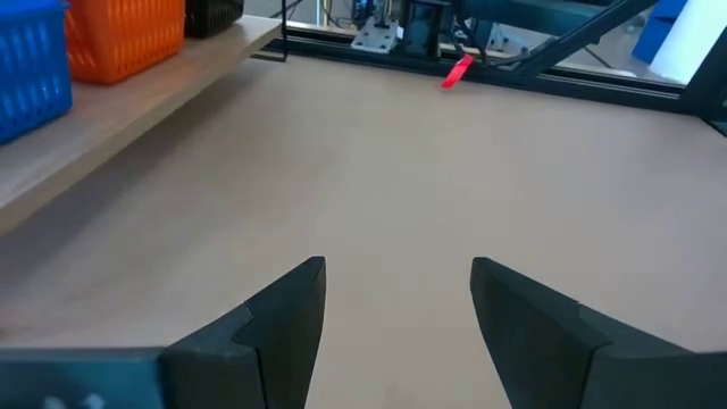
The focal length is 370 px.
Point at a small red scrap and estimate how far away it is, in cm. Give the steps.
Pixel: (454, 72)
Edges: (443, 90), (470, 55)
Size in pixels = √((470 − 443)² + (90 − 55)²) = 44 px
Real size ≈ 5.8 cm
Distance = focal length × real size ÷ size in pixels = 370 × 5.8 ÷ 44 = 48.8 cm
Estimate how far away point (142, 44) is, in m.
0.271
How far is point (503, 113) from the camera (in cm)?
45.8
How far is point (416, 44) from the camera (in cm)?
48.8
